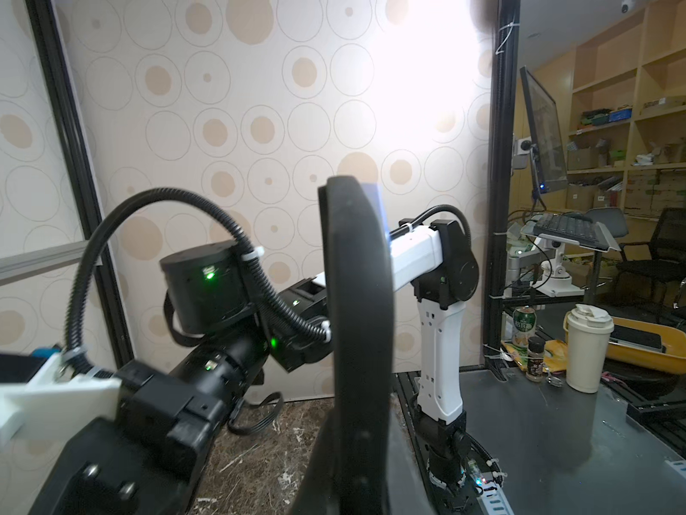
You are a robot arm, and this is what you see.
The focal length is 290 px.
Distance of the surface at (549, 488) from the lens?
50 centimetres
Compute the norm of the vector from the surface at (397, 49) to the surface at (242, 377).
73 centimetres
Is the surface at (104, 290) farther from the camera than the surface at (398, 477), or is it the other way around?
the surface at (104, 290)
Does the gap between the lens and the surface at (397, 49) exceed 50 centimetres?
yes
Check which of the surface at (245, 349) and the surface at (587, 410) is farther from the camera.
the surface at (587, 410)
